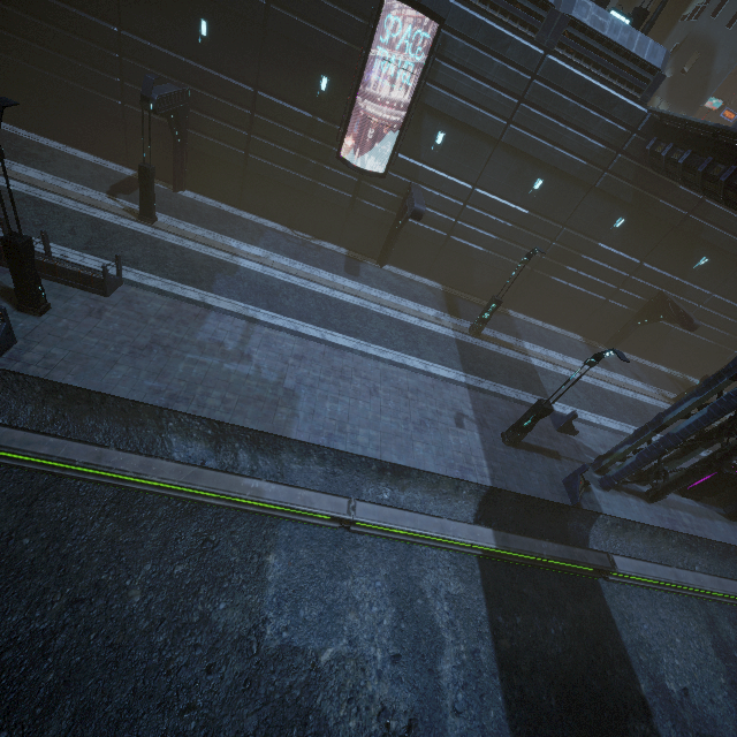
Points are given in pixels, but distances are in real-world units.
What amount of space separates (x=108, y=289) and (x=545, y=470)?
17.8 m

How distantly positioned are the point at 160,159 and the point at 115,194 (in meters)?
3.57

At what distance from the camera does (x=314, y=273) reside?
1939 cm

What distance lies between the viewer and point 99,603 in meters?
8.16

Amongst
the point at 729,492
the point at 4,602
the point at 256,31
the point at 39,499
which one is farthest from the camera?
the point at 729,492

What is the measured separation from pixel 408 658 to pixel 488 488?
19.6ft

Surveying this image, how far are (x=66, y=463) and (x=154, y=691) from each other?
5578mm

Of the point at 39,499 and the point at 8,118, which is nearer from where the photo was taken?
the point at 39,499

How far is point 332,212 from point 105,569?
1925cm

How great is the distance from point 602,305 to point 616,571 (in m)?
18.0

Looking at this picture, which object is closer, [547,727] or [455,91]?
[547,727]

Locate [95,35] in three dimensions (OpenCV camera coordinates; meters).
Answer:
(-12.12, -14.77, 16.33)

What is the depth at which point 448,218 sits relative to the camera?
2131 centimetres

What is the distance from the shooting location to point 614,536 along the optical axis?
14.8m

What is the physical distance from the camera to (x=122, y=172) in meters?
19.5

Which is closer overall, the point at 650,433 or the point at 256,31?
the point at 650,433

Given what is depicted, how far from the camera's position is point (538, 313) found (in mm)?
25734

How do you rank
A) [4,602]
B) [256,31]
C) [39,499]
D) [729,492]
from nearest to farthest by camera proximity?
[4,602] < [39,499] < [256,31] < [729,492]

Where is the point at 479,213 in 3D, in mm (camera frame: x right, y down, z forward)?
(6361, -8866, 21094)

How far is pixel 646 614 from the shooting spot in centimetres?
1320

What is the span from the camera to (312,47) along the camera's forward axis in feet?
54.0

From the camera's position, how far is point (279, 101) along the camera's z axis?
702 inches

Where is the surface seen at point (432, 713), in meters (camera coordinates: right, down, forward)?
(1.55, 8.36, 8.94)
